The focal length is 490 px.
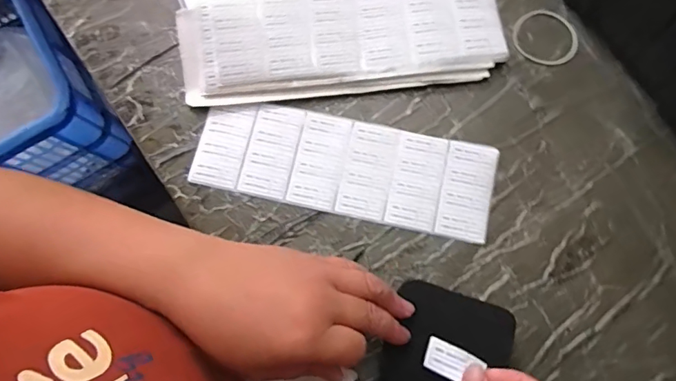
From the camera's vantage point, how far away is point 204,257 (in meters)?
0.311

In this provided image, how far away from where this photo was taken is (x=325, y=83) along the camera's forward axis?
0.424 metres

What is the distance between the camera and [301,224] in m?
0.410

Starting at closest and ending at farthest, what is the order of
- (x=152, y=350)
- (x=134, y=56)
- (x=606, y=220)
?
(x=152, y=350) → (x=606, y=220) → (x=134, y=56)

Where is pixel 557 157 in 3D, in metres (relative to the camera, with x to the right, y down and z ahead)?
(0.189, -0.028, 0.411)

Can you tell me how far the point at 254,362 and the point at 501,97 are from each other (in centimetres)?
29.9

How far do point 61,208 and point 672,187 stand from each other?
471mm

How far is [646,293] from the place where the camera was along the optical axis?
38.3cm

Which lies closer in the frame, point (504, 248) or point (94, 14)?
point (504, 248)

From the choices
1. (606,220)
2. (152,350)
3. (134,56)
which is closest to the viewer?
(152,350)

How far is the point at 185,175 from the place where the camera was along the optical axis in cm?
42.4

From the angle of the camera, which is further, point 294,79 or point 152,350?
point 294,79

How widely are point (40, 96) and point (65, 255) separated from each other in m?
0.701

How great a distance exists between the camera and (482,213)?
1.325 feet

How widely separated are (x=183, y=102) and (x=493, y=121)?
0.905 feet

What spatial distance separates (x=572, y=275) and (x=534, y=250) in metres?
0.035

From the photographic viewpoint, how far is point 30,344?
0.797 ft

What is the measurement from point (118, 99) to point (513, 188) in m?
0.354

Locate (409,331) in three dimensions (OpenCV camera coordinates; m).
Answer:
(0.052, 0.103, 0.357)

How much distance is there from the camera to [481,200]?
1.329 feet

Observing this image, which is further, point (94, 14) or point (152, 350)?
point (94, 14)

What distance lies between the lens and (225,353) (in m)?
0.289

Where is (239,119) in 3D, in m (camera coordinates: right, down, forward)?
(-0.087, -0.063, 0.429)
